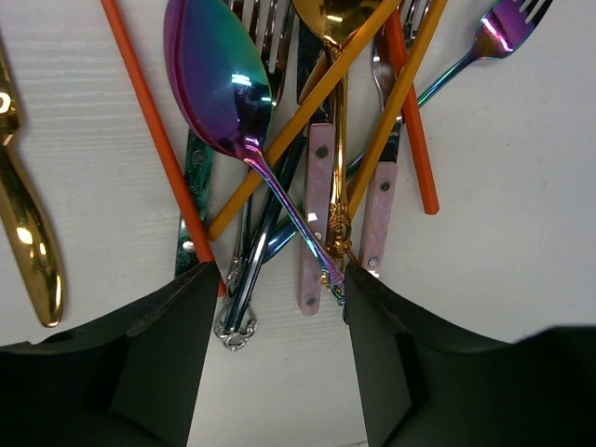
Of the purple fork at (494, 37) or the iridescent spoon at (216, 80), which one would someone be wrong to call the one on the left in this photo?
The purple fork.
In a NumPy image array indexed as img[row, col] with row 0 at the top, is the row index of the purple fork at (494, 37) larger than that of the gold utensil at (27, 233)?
No.
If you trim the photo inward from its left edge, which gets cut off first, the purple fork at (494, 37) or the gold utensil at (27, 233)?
The gold utensil.
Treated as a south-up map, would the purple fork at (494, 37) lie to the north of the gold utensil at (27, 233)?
No.
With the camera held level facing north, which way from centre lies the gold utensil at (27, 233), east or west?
West.
